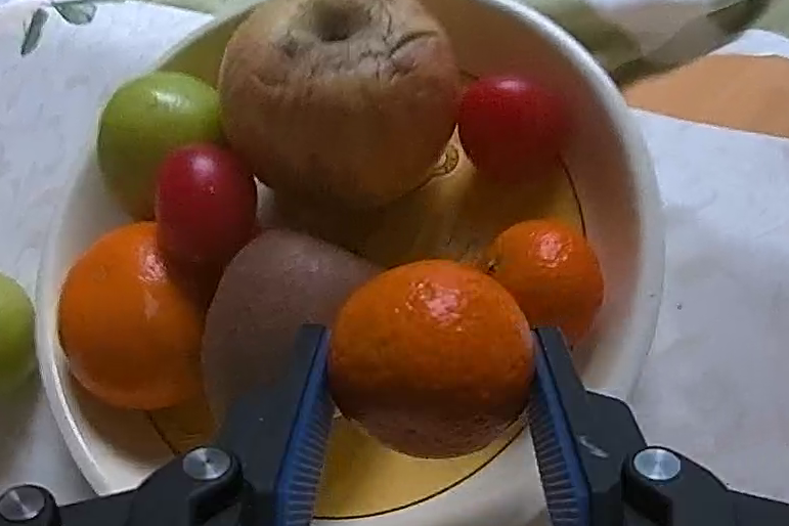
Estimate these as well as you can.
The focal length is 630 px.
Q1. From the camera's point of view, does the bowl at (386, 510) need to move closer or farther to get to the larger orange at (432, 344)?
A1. Closer.

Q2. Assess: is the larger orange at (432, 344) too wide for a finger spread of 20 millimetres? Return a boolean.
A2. True

